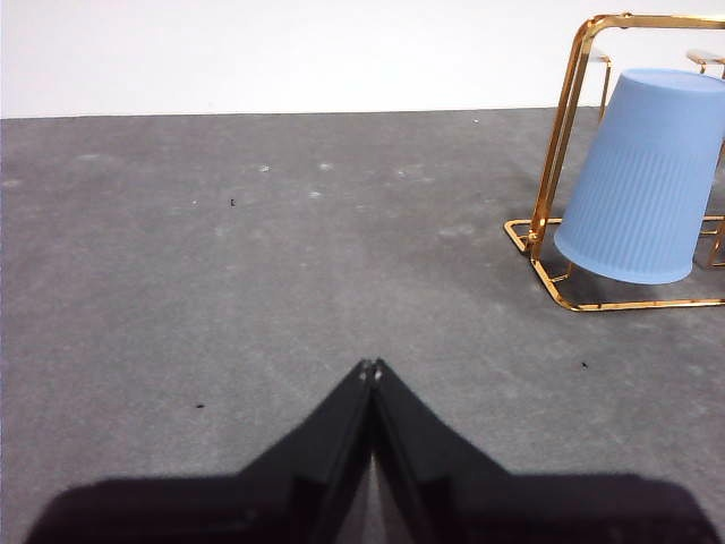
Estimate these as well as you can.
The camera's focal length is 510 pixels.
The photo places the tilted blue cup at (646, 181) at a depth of 280 mm.
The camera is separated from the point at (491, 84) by 729 mm.
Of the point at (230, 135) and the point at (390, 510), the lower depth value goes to the point at (390, 510).
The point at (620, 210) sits 292 mm from the camera.
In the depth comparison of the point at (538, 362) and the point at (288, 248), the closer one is the point at (538, 362).
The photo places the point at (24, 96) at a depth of 641 mm.
